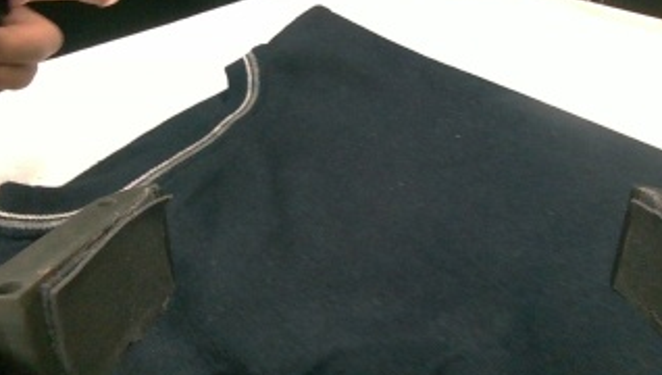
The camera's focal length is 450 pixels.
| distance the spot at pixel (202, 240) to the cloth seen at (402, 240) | 95 mm |
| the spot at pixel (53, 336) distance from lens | 62 mm |
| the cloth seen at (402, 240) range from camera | 209 mm |
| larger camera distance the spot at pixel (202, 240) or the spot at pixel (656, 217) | The spot at pixel (202, 240) |
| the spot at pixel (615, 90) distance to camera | 307 mm |
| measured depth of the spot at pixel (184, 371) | 165 mm |
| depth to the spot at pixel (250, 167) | 257 mm |
